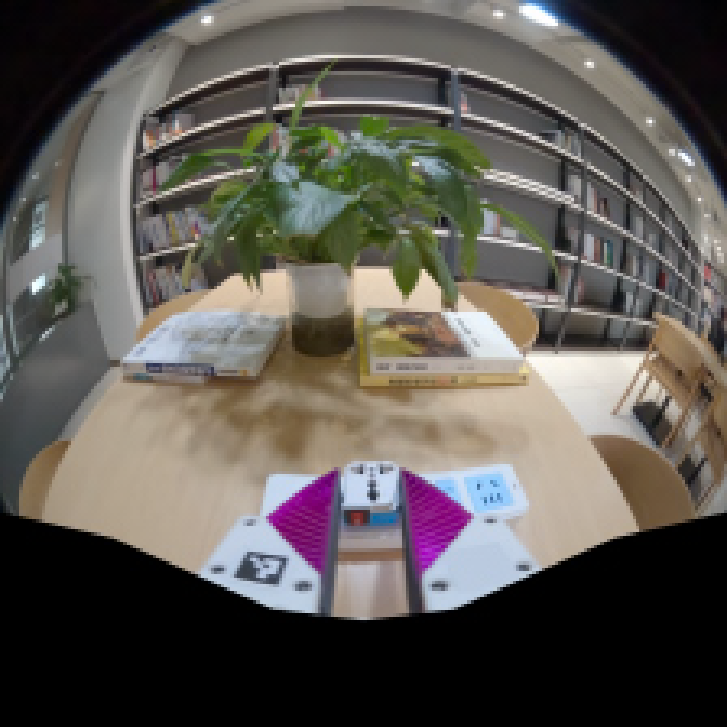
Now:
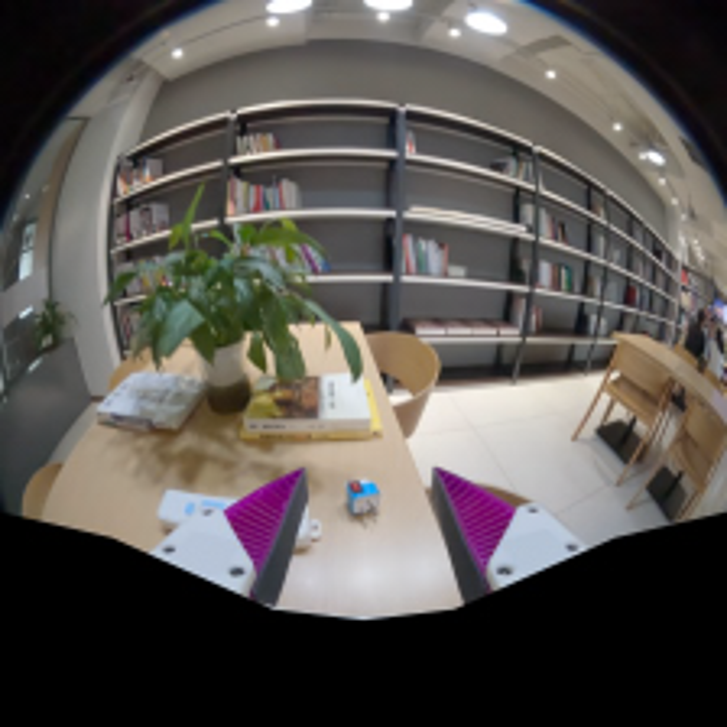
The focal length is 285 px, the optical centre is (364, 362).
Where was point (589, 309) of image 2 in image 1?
[626, 287]
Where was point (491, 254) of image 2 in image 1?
[540, 220]
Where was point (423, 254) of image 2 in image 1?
hidden
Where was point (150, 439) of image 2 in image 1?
[210, 395]
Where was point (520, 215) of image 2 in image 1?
[567, 186]
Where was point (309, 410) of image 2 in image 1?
[454, 347]
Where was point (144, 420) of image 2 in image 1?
[200, 367]
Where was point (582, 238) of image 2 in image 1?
[622, 217]
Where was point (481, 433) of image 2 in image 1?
hidden
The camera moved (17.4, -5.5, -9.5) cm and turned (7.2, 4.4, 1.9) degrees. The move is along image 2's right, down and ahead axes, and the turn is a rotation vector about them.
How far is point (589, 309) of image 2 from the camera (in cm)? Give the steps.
Match in image 1: (626, 287)
Lens distortion: too large to triangulate
Depth: about 235.1 cm
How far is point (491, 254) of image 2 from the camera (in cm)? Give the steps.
Match in image 1: (540, 220)
Lens distortion: too large to triangulate
Depth: about 201.2 cm
